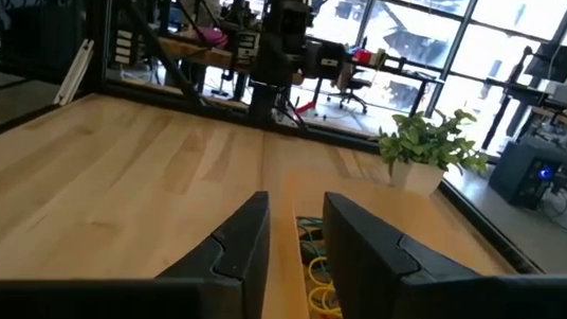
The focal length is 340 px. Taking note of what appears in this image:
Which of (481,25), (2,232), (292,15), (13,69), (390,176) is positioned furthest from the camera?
(481,25)

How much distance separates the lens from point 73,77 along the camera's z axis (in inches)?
24.82

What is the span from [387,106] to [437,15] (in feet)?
4.053

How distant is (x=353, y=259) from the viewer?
8.2cm

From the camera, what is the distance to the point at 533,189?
10.404 ft

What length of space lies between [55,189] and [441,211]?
1.850 ft

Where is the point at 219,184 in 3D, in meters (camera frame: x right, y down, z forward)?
(-0.091, 0.036, 0.485)

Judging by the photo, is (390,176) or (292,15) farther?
(390,176)

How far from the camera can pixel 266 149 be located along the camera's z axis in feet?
2.140

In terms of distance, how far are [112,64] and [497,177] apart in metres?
3.655

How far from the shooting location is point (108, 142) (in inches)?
20.31

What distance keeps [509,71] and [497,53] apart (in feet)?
0.882

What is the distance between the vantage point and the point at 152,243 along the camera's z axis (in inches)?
13.44

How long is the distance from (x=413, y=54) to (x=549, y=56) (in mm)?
1388

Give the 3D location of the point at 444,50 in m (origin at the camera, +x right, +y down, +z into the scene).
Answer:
(2.006, -1.359, 4.322)

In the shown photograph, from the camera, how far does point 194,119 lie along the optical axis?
714 millimetres

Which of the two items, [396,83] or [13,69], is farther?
[396,83]

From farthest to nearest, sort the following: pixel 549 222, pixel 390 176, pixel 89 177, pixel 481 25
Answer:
pixel 481 25
pixel 549 222
pixel 390 176
pixel 89 177

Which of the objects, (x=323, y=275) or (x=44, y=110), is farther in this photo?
(x=44, y=110)

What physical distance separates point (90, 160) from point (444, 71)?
15.212 ft

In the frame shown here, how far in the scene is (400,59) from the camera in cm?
429.1

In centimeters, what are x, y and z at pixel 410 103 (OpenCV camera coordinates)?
(160.5, -71.0, 439.9)

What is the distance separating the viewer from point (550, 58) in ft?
11.347
